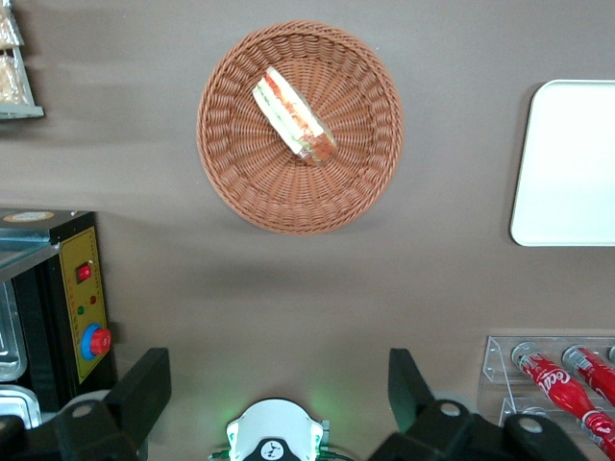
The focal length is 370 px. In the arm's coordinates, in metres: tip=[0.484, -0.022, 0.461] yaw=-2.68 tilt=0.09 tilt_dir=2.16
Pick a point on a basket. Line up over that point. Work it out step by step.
Basket: at (284, 196)
Going straight down, the gripper lands at: (297, 197)
Error right in the picture ≈ -0.020 m
Error up in the picture ≈ 0.001 m
Picture right, in the arm's axes = (cos(yaw), sin(yaw)) = (cos(-2.68), sin(-2.68)) = (-0.895, -0.445)
Picture up, in the arm's axes = (-sin(yaw), cos(yaw)) = (0.445, -0.895)
Move = error right × picture right + error up × picture up = -0.020 × (-0.895, -0.445) + 0.001 × (0.445, -0.895) = (0.018, 0.008) m
Goal = tip + move = (0.484, -0.022) + (0.018, 0.008) = (0.502, -0.014) m
Distance to move = √(0.018² + 0.008²) = 0.01970 m
Lined up to begin with (within 0.02 m)? 0.01970 < 0.02, so yes
